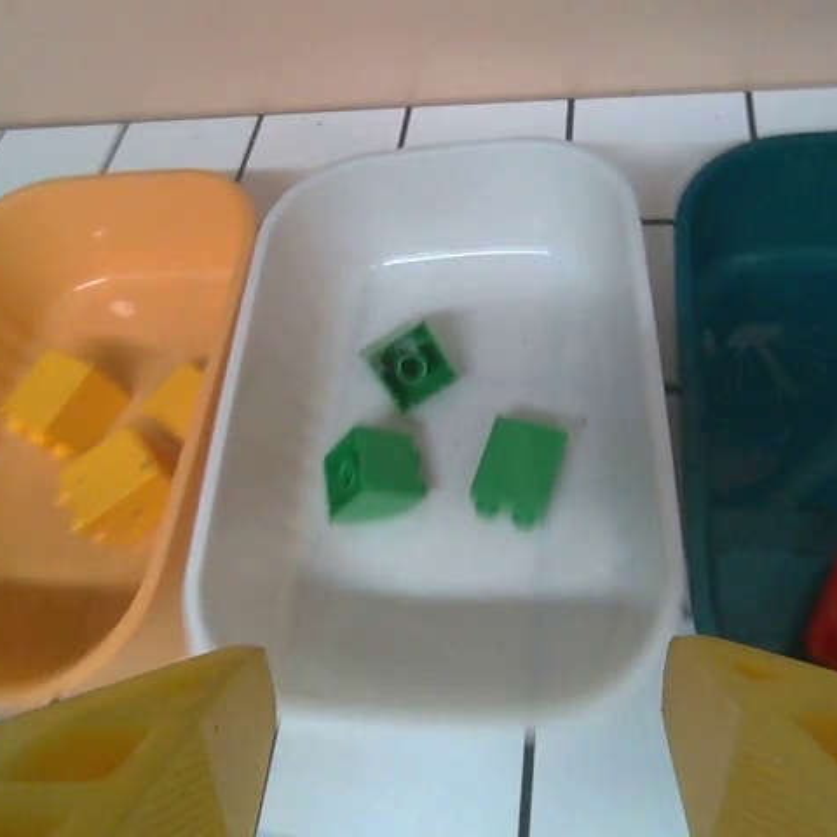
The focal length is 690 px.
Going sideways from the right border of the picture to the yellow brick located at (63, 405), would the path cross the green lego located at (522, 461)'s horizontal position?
Yes.

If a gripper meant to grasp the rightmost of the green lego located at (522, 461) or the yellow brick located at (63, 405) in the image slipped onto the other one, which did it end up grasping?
The yellow brick.

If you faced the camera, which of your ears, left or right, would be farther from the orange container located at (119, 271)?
Left.

